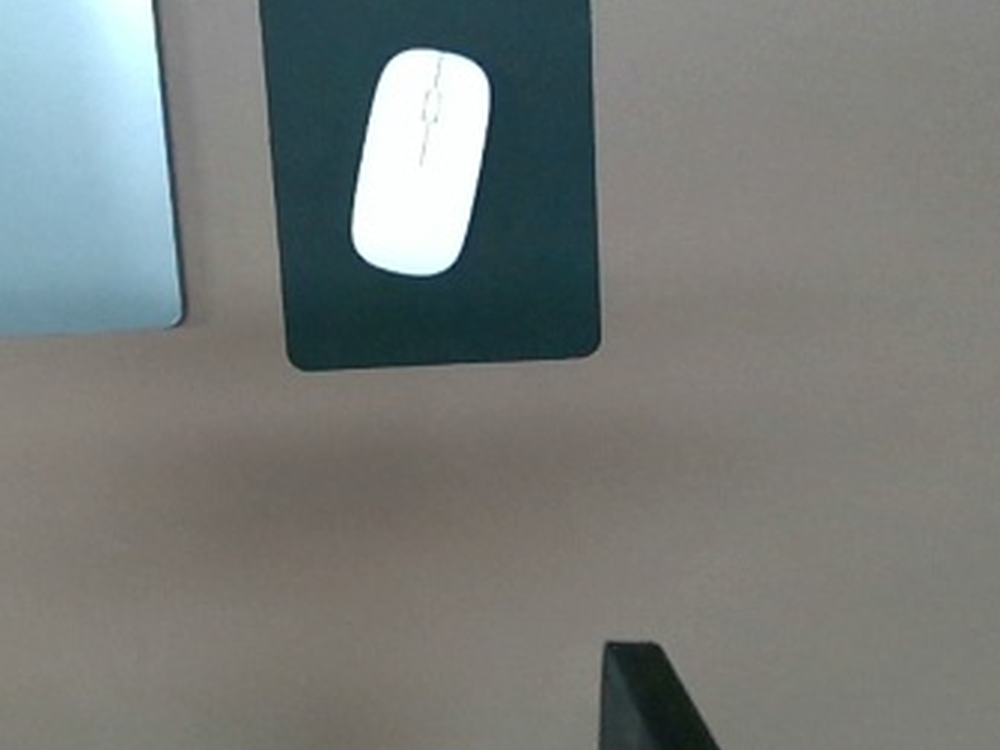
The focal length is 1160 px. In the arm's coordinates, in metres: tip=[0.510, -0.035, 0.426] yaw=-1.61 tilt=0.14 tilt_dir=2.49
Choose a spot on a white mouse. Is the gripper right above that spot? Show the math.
White mouse: pixel (424, 147)
Where the gripper would land: (386, 182)
Gap right in the picture ~ 0.019 m
Gap up in the picture ~ 0.018 m
Picture right, in the arm's axes = (cos(yaw), sin(yaw)) = (cos(-1.61), sin(-1.61)) = (-0.039, -0.999)
Picture up, in the arm's axes = (-sin(yaw), cos(yaw)) = (0.999, -0.039)
Move = gap right * picture right + gap up * picture up = 0.019 * (-0.039, -0.999) + 0.018 * (0.999, -0.039) = (0.017, -0.020) m
New position = tip + move = (0.510, -0.035) + (0.017, -0.020) = (0.527, -0.055) m
Length of the move = sqrt(0.017**2 + (-0.020)**2) = 0.026 m
Lined up (within 0.02 m)? 0.026 >= 0.02, so no
